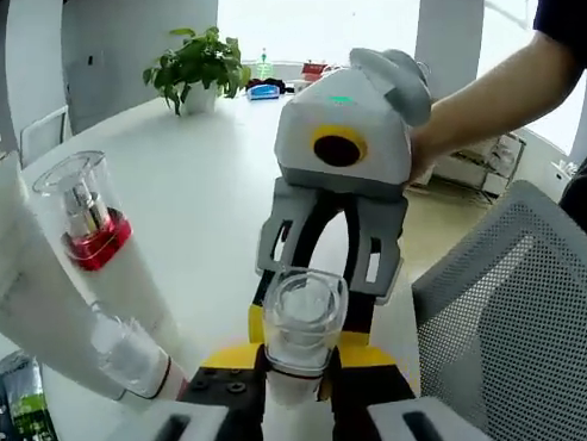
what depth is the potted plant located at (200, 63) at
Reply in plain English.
The distance between the camera and the potted plant located at (200, 63) comes out to 66.9 cm.
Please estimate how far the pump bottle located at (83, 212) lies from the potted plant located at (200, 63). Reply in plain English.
The Euclidean distance from the pump bottle located at (83, 212) to the potted plant located at (200, 63) measures 79.9 cm.
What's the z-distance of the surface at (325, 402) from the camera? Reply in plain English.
The camera sees the surface at (325, 402) at a depth of 15.3 cm.
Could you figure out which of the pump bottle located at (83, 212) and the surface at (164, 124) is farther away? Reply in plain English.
As for the pump bottle located at (83, 212) and the surface at (164, 124), the farther away is the surface at (164, 124).
